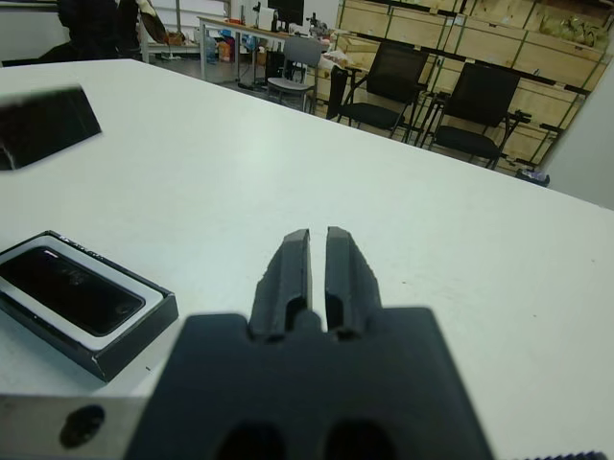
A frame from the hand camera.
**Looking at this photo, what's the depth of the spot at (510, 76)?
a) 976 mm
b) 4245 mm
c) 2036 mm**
c

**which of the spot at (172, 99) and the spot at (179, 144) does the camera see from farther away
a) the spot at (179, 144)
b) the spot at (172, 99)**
b

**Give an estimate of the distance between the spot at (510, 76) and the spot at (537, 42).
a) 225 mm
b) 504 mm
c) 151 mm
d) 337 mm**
d

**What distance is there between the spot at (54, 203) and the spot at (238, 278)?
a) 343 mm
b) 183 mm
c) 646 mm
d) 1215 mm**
b

